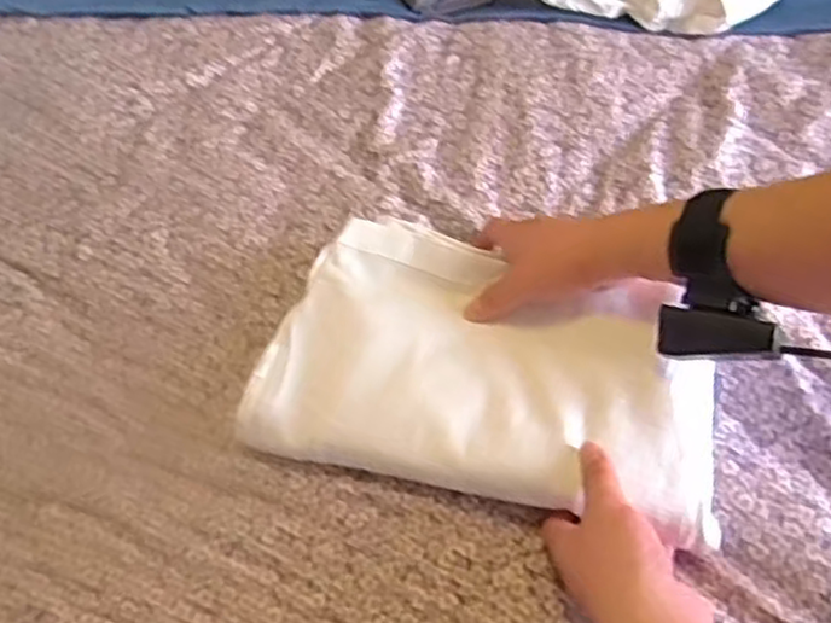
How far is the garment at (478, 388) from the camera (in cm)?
57.3
